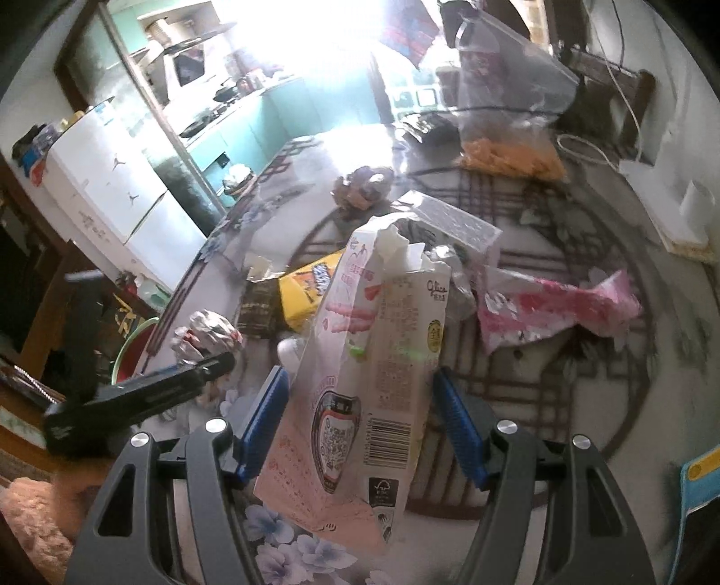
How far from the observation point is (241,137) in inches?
75.01

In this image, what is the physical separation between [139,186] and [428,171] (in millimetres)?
1725

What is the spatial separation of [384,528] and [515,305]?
18.9 cm

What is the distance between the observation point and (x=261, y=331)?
280 millimetres

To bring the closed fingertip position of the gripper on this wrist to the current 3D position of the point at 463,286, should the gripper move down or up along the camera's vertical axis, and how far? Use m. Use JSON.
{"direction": "up", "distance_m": 0.050}

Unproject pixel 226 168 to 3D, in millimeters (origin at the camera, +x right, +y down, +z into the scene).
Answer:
(-1079, -1081, 1835)

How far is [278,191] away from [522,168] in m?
0.416

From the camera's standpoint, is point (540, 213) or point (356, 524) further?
point (540, 213)

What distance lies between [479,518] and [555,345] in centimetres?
15.9

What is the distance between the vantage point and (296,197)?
44.0 cm

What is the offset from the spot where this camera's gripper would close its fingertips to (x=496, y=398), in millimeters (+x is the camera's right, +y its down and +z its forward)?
(108, 40, 67)

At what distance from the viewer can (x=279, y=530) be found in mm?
173

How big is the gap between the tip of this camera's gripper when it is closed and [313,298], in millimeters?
134

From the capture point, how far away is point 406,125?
0.460 m

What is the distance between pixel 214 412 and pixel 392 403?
244mm

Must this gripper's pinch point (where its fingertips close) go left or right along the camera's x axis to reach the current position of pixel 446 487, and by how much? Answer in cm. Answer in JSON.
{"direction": "right", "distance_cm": 6.4}

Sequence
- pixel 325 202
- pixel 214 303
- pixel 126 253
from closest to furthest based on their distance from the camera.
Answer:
pixel 214 303 < pixel 325 202 < pixel 126 253

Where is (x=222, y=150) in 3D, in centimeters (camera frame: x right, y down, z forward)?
(-107.1, -118.1, 171.7)

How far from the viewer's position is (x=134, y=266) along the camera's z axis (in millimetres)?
1351

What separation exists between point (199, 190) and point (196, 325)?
1.832 meters

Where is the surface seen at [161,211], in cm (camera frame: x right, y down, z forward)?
(-128.2, -58.9, 137.1)

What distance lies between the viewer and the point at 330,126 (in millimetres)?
2320

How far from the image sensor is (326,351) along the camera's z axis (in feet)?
0.362

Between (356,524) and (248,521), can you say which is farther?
(248,521)

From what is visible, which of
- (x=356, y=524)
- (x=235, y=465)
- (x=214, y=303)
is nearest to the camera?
(x=235, y=465)

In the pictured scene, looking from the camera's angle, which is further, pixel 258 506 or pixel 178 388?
pixel 258 506

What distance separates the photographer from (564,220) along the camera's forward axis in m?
0.269
